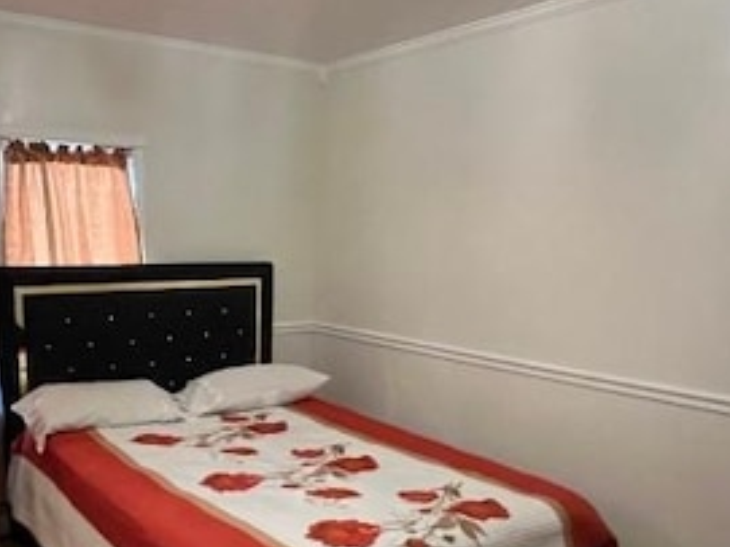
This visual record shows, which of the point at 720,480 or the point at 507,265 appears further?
the point at 507,265

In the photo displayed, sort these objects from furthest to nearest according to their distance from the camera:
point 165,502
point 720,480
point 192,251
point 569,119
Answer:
point 192,251
point 569,119
point 720,480
point 165,502

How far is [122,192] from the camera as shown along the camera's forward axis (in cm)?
353

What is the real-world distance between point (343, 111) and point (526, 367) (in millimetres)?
1881

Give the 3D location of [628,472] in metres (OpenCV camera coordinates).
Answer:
(1.02, 0.82, 2.89)

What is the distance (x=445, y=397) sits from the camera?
3615 millimetres

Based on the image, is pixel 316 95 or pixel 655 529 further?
pixel 316 95

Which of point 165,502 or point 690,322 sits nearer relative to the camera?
point 165,502

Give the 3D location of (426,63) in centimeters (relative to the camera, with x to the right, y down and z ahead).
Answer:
(25, -98, 376)

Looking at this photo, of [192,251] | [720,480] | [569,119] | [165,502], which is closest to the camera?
[165,502]

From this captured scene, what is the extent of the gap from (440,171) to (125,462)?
2.10m

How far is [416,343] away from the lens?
3761 mm

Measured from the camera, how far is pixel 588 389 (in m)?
3.03

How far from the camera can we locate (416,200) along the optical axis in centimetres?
380

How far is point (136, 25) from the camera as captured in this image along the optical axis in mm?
3389

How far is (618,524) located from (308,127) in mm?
2731

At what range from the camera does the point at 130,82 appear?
353 centimetres

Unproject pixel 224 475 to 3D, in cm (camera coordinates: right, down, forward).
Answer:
(-53, 75, 243)

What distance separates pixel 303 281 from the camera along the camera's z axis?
14.3 feet

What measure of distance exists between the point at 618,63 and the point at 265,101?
187cm

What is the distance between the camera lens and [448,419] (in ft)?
11.8

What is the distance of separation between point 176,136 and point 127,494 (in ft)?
6.99

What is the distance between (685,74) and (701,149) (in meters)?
0.28
